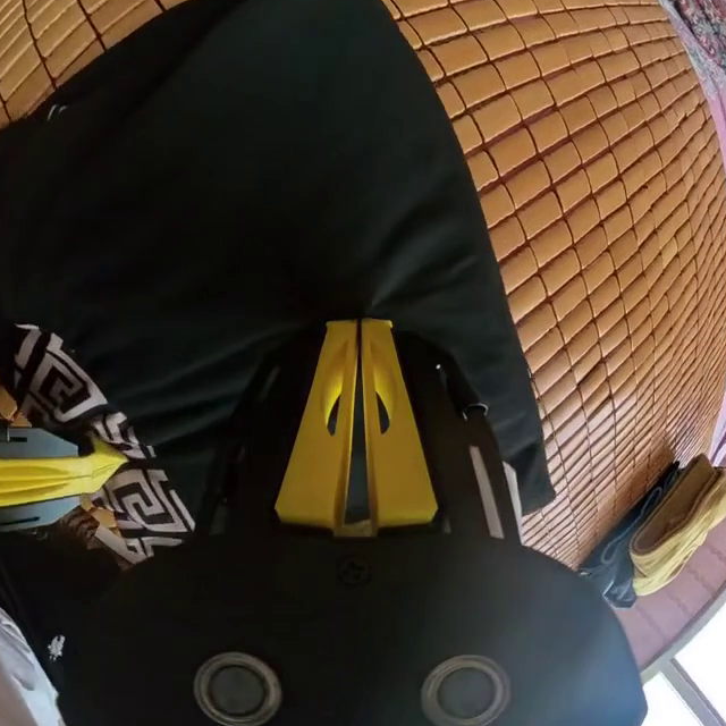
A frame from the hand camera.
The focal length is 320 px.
1. In terms of distance to the camera, which is greater: the spot at (118, 241) or the spot at (138, 416)? Reply in plain English.
The spot at (138, 416) is deeper.
2. Say whether the spot at (104, 236) sits closer to the lens than the spot at (269, 441) does. Return a boolean.
false
3. I'm trying to tell which is farther from the camera, the spot at (470, 469) or the spot at (466, 70). Reply in plain English.
I think the spot at (466, 70).
